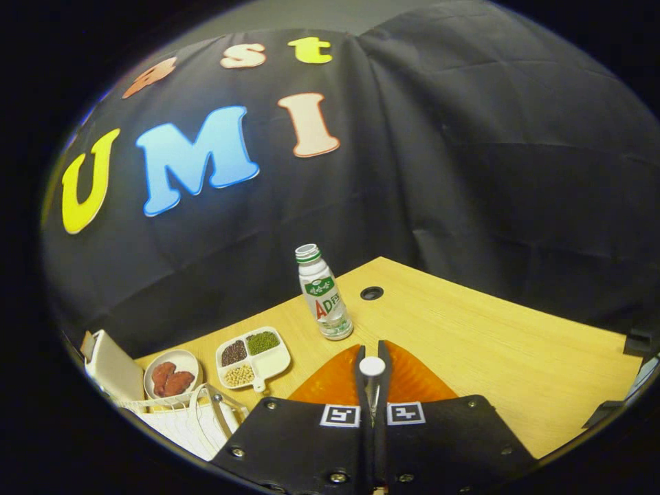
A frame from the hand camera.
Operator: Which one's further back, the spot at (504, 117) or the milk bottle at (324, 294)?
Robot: The farther one is the spot at (504, 117).
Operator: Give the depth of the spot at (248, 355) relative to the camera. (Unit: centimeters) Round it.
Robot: Looks like 37 centimeters.
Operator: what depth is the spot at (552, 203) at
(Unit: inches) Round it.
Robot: Close to 16 inches.
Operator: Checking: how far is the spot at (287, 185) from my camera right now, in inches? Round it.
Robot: 27 inches.
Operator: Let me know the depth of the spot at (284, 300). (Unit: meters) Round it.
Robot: About 0.72 meters.
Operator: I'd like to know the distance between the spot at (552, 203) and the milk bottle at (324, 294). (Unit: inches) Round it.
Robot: The distance is about 27 inches.
